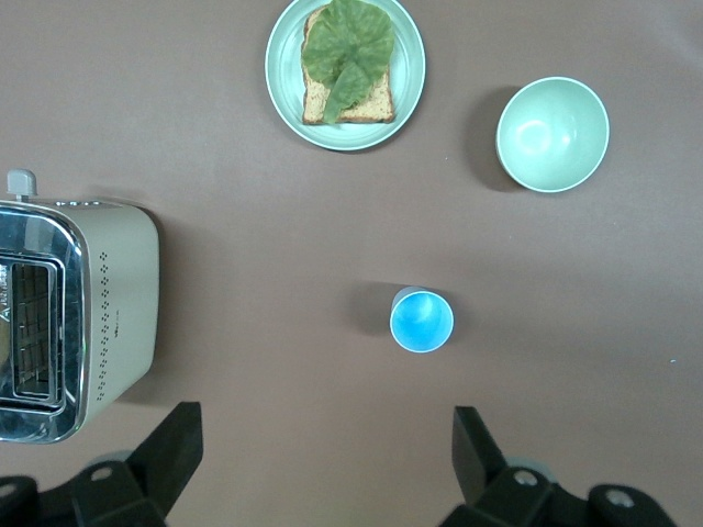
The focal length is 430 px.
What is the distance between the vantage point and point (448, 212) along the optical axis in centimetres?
57.9

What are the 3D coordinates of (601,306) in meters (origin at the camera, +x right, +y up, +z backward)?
(0.349, -0.055, -0.599)

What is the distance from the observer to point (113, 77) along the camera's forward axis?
55.3 cm

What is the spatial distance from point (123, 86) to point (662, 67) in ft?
2.308

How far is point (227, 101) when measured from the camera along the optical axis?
1.827 ft

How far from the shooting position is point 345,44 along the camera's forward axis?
517 millimetres

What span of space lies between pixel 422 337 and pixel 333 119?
0.985 feet

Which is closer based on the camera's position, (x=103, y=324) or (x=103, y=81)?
(x=103, y=324)

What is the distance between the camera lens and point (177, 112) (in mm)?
559

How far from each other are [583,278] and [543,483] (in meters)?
0.563

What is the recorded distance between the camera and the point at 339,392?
2.040 ft

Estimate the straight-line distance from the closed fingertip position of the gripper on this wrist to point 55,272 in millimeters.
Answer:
377

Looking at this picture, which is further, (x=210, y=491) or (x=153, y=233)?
(x=210, y=491)

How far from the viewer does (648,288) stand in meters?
0.594

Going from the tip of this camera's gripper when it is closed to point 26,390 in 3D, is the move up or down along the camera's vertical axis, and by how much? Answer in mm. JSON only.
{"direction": "down", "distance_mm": 66}

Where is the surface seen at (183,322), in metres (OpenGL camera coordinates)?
(-0.244, -0.077, -0.605)

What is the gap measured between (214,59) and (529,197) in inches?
17.90

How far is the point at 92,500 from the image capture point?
0.316ft

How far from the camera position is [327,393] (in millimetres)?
622

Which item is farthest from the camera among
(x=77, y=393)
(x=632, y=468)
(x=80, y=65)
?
(x=632, y=468)

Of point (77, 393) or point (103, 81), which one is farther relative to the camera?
point (103, 81)

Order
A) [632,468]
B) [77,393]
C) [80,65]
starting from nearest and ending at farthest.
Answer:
[77,393], [80,65], [632,468]

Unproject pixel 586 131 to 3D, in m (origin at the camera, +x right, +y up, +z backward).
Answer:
(0.291, 0.173, -0.531)

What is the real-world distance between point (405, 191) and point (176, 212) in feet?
1.031

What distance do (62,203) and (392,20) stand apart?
0.441m

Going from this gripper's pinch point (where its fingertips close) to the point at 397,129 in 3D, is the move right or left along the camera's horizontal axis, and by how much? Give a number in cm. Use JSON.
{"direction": "right", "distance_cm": 6.4}

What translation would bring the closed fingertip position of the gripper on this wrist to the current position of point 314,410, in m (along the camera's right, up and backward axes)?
(-0.049, -0.147, -0.462)
